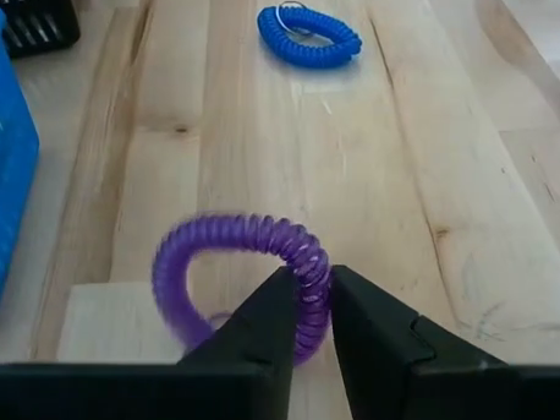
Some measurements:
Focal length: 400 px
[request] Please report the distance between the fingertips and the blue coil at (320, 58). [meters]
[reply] 0.134 metres.
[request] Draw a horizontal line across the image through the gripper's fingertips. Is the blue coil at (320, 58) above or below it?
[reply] Above.
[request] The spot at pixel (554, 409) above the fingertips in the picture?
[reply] No.
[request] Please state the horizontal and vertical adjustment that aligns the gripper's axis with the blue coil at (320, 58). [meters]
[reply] Right 0.011 metres; up 0.060 metres.
